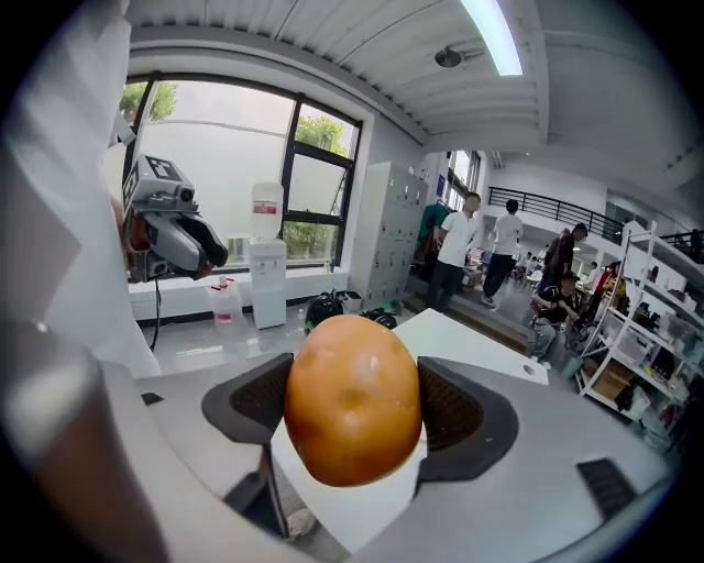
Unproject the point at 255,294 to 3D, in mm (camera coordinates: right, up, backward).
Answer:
(-906, -143, -1407)

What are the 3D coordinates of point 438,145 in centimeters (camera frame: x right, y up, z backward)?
(147.4, 232.9, -227.6)

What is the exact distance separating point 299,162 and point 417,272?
2817mm

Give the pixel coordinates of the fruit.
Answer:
[354,401]

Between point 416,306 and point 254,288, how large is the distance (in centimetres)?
216.6

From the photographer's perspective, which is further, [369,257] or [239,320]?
[369,257]

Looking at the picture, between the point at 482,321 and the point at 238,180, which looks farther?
the point at 482,321

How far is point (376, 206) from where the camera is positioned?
196.7 cm

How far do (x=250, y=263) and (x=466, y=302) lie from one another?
3.025 metres

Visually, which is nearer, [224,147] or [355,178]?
[224,147]

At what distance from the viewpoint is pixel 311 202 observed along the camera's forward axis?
2.136 metres

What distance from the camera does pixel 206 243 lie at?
6.11 inches

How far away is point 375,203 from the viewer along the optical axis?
77.61 inches

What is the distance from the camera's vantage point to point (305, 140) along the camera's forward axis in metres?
1.719

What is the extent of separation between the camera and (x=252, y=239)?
1.359m

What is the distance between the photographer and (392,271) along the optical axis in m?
2.435

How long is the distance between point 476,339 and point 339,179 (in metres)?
2.484

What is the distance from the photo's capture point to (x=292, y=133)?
153.6 centimetres
